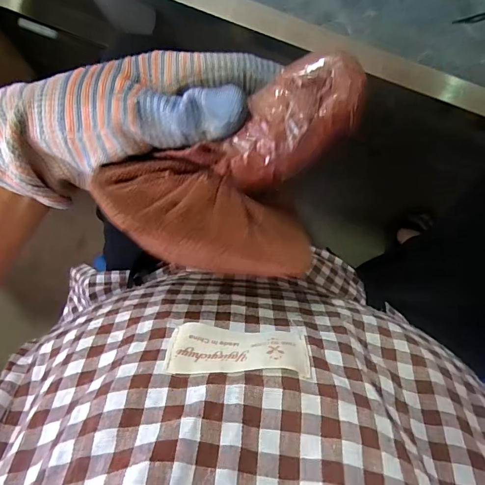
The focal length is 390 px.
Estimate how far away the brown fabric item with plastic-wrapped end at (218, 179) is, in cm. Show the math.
Edges: (104, 252), (363, 109)
True size ≈ 13.9 cm
Size in the image = √((363 - 104)² + (252 - 109)²) = 296 px
Distance from the camera = focal length · true size / size in the image = 390 · 13.9 / 296 = 18.3 cm
